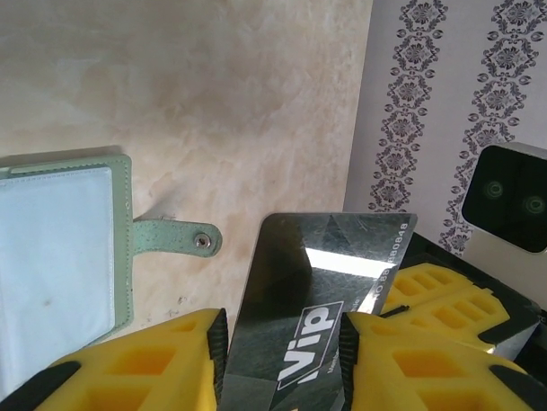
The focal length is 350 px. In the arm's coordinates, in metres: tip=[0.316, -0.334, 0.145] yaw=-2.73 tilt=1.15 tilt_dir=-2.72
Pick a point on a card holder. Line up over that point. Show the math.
Card holder: pixel (57, 249)
Spot straight below the gripper: (6, 227)
Offset right in the image ≈ 0.016 m
Offset up in the image ≈ -0.020 m
Image right, in the arm's axes = (cos(yaw), sin(yaw)) = (cos(-2.73), sin(-2.73)) = (-0.916, -0.400)
Image up, in the arm's axes = (-sin(yaw), cos(yaw)) = (0.400, -0.916)
Move = offset right × image right + offset up × image up = 0.016 × (-0.916, -0.400) + (-0.020) × (0.400, -0.916) = (-0.023, 0.012) m
Goal = tip + move = (0.316, -0.334) + (-0.023, 0.012) = (0.293, -0.322) m
Length of the move = √((-0.023)² + 0.012²) = 0.026 m
Lined up before moving (within 0.02 m)? 0.026 ≥ 0.02, so no
